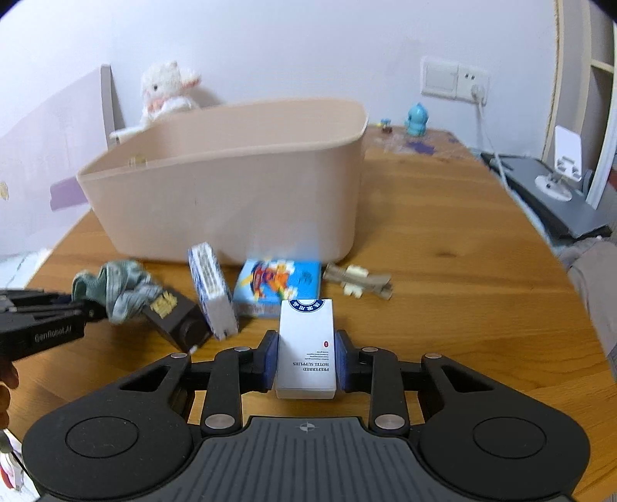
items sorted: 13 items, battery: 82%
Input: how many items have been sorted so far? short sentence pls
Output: 13 items have been sorted so far.
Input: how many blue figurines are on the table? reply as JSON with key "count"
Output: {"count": 1}
Input: What's the depth of the spot at (196,65) in this frame? Use a full sentence.
Output: The scene depth at the spot at (196,65) is 534 millimetres.
Input: Compare the depth of the blue figurine near (417,119) and the blue cartoon box near (279,281); which is closer to the camera? Use a full sentence.
Output: When the blue figurine near (417,119) and the blue cartoon box near (279,281) are compared by distance to the camera, the closer is the blue cartoon box.
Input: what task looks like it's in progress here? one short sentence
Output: The gripper seems to be picking up small items from the table, probably to put them in the bin.
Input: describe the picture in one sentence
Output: A wrist-camera view of a wooden table with a large pale bin, a few small boxes and a cloth in front of it, and black gripper jaws at the bottom.
